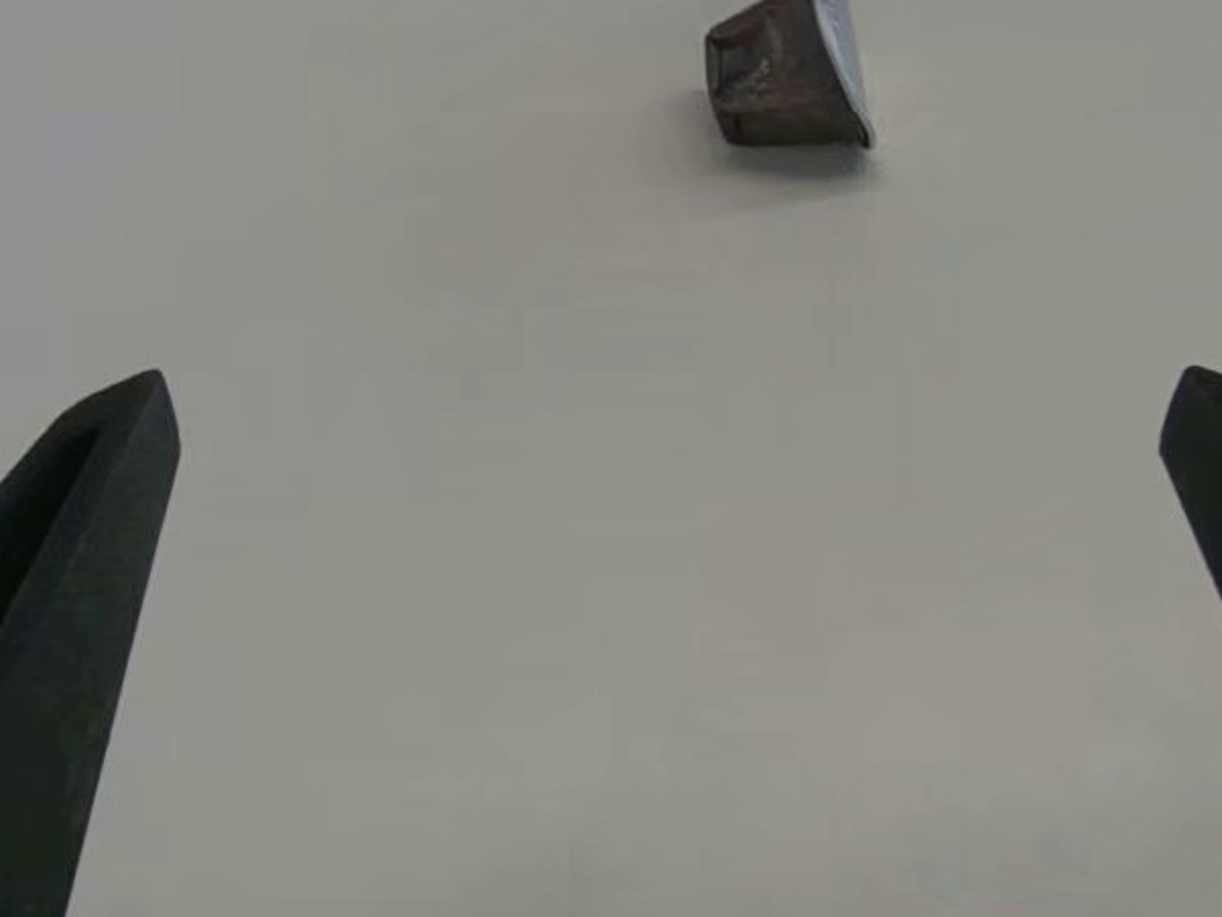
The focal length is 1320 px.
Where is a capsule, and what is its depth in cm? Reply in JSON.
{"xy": [789, 68], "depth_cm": 23.6}
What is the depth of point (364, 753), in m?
0.22
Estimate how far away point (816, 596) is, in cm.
21.6
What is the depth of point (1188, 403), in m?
0.12
